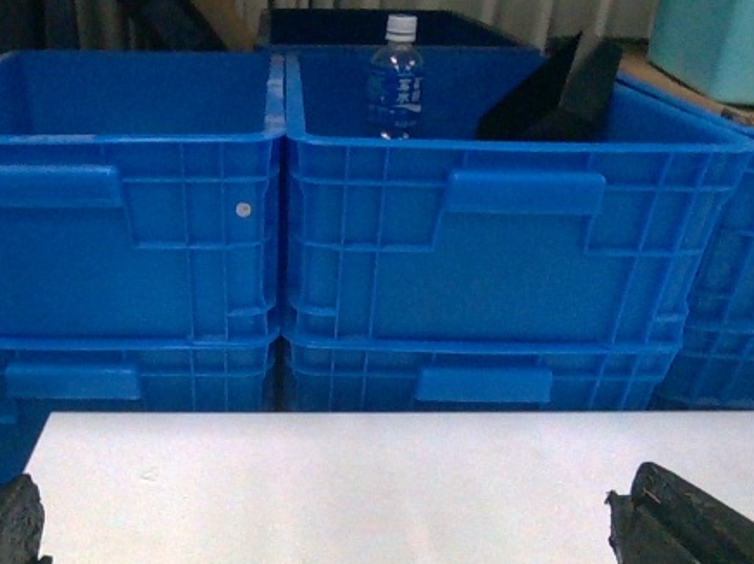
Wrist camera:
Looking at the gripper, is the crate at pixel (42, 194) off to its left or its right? Left for the crate at pixel (42, 194).
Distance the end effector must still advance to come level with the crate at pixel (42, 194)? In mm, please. Approx. 368 mm.
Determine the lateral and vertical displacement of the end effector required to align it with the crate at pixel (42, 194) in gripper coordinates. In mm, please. Move the gripper 159 mm to the left and 77 mm down.
